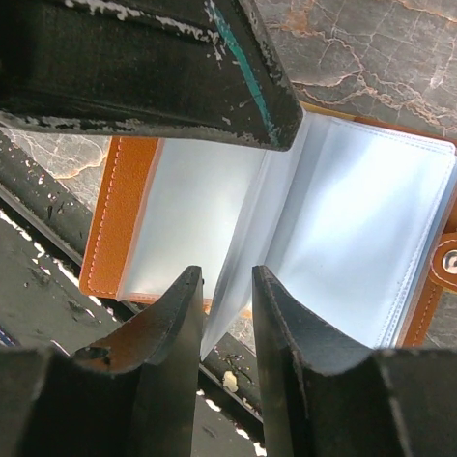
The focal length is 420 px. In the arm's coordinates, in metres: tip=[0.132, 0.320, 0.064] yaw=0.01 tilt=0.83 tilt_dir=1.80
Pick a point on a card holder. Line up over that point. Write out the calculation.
Card holder: pixel (214, 210)
Spot straight below the gripper: (235, 268)
Offset right in the image ≈ -0.011 m
Offset up in the image ≈ 0.022 m
Image right, in the arm's axes = (cos(yaw), sin(yaw)) = (cos(0.01), sin(0.01)) = (1.000, 0.010)
Image up, in the arm's axes = (-sin(yaw), cos(yaw)) = (-0.010, 1.000)
Move = offset right × image right + offset up × image up = -0.011 × (1.000, 0.010) + 0.022 × (-0.010, 1.000) = (-0.011, 0.022) m
Target = tip + move = (0.132, 0.320) + (-0.011, 0.022) = (0.121, 0.342) m
Length of the move = √((-0.011)² + 0.022²) = 0.025 m
Already lined up (within 0.02 m)? 0.025 ≥ 0.02, so no
